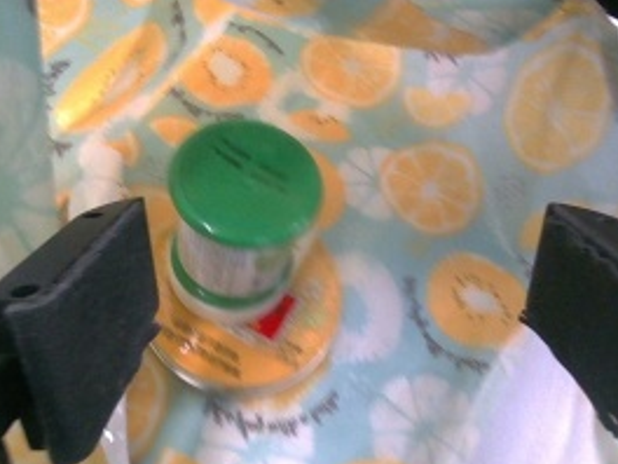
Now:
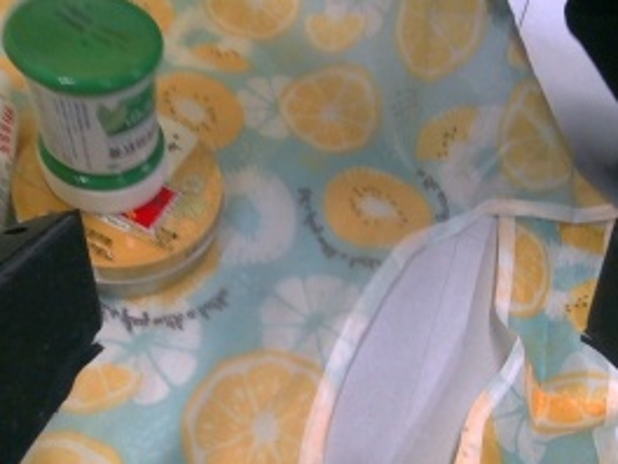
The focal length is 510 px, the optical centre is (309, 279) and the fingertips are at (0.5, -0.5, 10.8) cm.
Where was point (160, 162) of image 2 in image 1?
[287, 278]
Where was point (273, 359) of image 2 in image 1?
out of view
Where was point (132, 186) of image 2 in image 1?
[260, 303]
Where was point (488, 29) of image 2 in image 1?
[610, 126]
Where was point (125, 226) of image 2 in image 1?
[250, 338]
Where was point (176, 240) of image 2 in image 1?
[300, 354]
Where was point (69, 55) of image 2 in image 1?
[222, 192]
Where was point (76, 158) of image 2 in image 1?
[218, 285]
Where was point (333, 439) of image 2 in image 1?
out of view
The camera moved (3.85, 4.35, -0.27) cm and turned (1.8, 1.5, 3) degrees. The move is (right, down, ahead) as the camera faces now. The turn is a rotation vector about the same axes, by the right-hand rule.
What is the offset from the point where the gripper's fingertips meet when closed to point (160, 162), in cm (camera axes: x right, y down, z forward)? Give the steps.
Same point in image 1: (287, 278)
Lens distortion: small
With the camera's turn undone = (287, 278) rotated by (-1.8, -1.5, -3) degrees = (274, 296)
Disparity in y = 296 − 162 = 134 px
Pixels from centre = 296 − 279 = 17 px
Depth = (focal length × move down − pixels from centre × move ahead) ÷ disparity = (510 × 4.35 − 17 × (-0.27)) ÷ 134 = (2218.5 − (-4.59)) ÷ 134 = 2223.09 ÷ 134 = 16.6 cm
Right of the camera = (x − centre x) × depth ÷ focal length = (160 − 309) × 16.6 ÷ 510 = -4.8 cm
Down from the camera = (y − centre y) × depth ÷ focal length = (162 − 279) × 16.6 ÷ 510 = -3.8 cm
Offset = (right, down, depth) − fingertips = (-4.8, -3.8, 16.6) − (0.5, -0.5, 10.8) = (-5.3, -3.3, 5.8) cm
Between the fingers? no
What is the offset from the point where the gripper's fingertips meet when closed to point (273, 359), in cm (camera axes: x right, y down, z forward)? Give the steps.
Same point in image 1: out of view, so can't triangulate
Depth by eye ≈ 18.2 cm
Right of the camera = (x − centre x) × depth ÷ focal length = (273 − 309) × 18.2 ÷ 510 = -1.3 cm
Down from the camera = (y − centre y) × depth ÷ focal length = (359 − 279) × 18.2 ÷ 510 = 2.9 cm
Offset = (right, down, depth) − fingertips = (-1.3, 2.9, 18.2) − (0.5, -0.5, 10.8) = (-1.8, 3.4, 7.4) cm
Between the fingers? no
